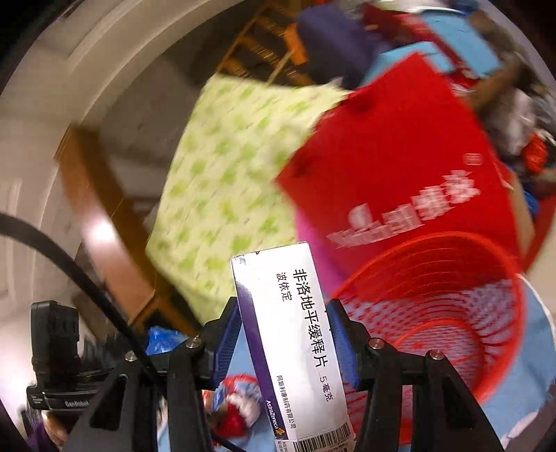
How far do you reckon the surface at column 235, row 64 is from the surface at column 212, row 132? 62.3 centimetres.
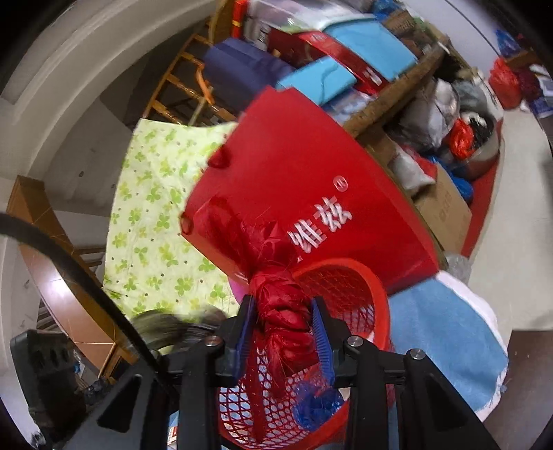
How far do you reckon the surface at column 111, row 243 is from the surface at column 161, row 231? 44.7 centimetres.
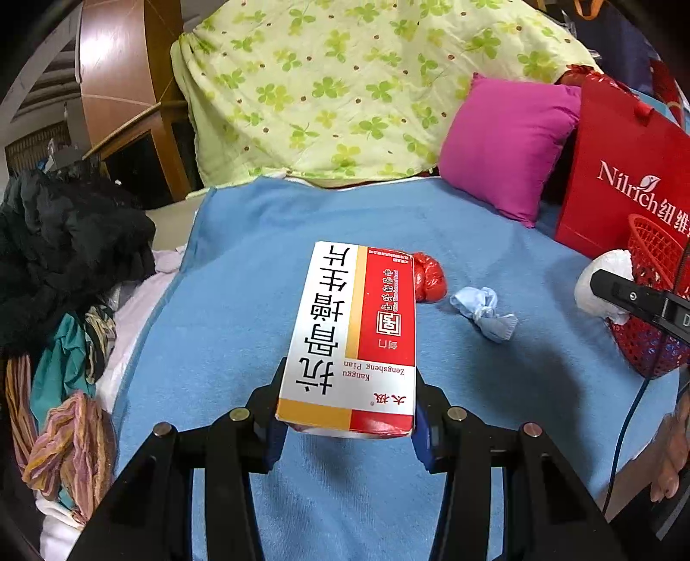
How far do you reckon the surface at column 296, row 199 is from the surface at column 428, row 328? 48.2 centimetres.
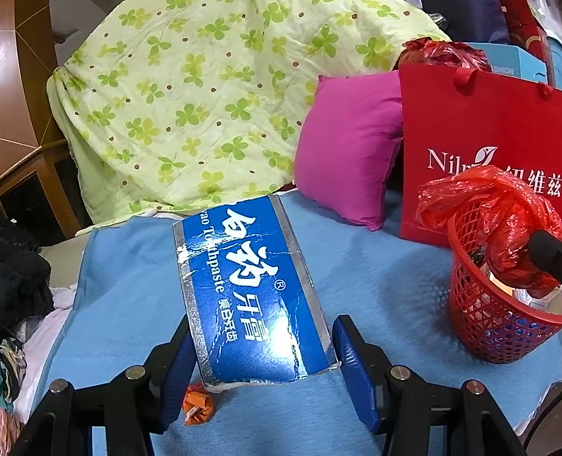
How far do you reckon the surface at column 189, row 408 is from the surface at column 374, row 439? 22.0 centimetres.
